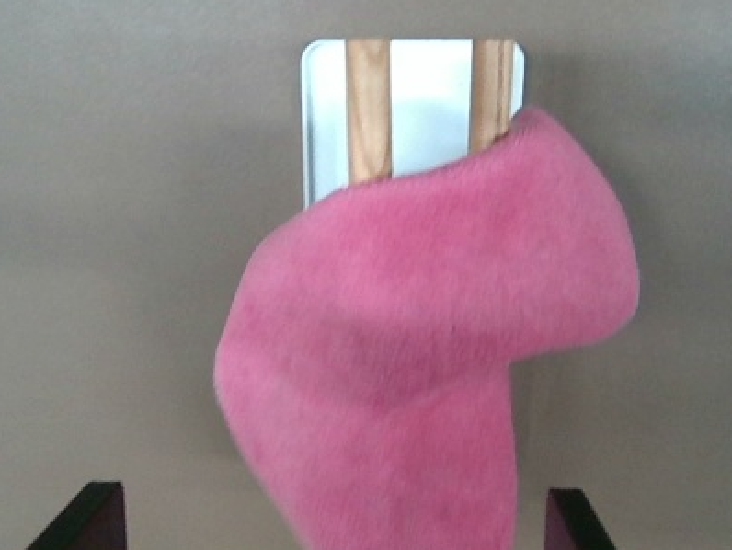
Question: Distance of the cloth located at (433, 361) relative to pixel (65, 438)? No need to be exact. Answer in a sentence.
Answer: The estimated distance from the cloth located at (433, 361) to pixel (65, 438) is 265mm.

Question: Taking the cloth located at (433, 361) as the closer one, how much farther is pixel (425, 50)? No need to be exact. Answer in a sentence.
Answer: The range offset of pixel (425, 50) beyond the cloth located at (433, 361) is 84mm.

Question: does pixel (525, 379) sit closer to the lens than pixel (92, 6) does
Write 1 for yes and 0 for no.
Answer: 0

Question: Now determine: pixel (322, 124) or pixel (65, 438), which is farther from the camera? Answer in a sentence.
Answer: Comparing pixel (65, 438) and pixel (322, 124), the more distant object is pixel (65, 438).

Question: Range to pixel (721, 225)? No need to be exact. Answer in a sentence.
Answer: Seen from the camera, pixel (721, 225) lies at a depth of 363mm.

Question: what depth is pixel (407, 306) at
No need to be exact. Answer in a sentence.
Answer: The scene depth at pixel (407, 306) is 240mm.

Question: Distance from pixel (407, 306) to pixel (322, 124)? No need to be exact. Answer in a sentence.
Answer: Measured in 3D, the distance from pixel (322, 124) to pixel (407, 306) is 142mm.

